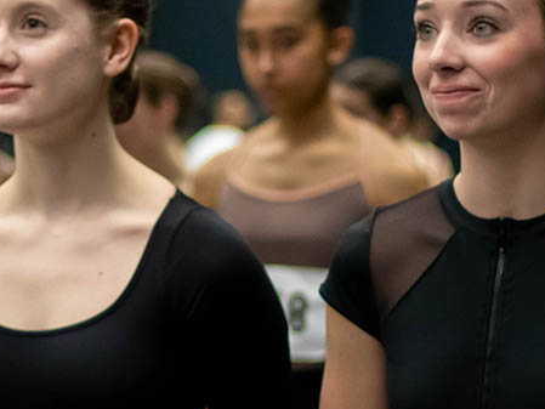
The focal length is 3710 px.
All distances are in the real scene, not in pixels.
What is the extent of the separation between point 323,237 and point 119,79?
3.10 m

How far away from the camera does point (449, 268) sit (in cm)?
369

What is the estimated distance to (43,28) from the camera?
12.8 ft

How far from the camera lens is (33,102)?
12.7ft

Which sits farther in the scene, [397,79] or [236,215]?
[397,79]

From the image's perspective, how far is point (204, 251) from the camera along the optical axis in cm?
384

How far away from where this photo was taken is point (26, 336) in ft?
12.5

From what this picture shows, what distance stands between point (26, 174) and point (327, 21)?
343 cm

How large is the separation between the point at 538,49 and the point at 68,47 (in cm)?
54

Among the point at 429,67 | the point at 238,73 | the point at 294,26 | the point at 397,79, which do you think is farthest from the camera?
the point at 238,73

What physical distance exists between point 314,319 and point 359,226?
3.22 m

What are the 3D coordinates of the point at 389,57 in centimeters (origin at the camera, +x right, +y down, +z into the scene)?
(66, -83, 2119)

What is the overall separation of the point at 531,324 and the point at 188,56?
19.5 metres

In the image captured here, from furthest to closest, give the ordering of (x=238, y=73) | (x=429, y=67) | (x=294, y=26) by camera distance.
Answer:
1. (x=238, y=73)
2. (x=294, y=26)
3. (x=429, y=67)

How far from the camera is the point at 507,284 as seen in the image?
3634 millimetres

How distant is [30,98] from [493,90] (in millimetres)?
535

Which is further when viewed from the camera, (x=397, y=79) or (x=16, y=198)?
(x=397, y=79)

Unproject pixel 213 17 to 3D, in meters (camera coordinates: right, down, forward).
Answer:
(-0.36, -1.13, 22.43)

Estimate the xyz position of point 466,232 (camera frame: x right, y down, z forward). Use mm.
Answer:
(193, 28, 3708)

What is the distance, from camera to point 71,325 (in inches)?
150

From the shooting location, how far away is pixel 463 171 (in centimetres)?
380

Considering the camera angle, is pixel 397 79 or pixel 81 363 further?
pixel 397 79

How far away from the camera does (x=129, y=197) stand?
398cm
